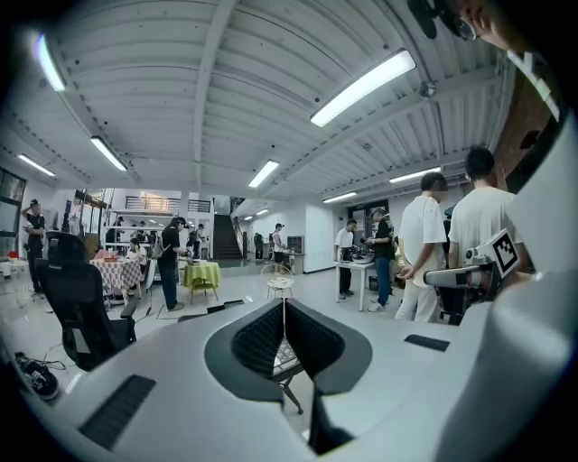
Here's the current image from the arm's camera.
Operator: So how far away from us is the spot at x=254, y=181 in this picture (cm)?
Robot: Around 286.4 cm
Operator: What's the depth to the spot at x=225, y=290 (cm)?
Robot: Around 288.3 cm
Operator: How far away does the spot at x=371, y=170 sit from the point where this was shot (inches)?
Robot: Around 119.3 in
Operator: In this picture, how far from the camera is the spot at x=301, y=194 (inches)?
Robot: Around 187.1 in
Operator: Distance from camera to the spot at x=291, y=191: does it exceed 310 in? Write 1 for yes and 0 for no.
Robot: 0
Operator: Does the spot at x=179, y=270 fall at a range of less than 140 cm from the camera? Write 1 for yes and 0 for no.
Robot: 0
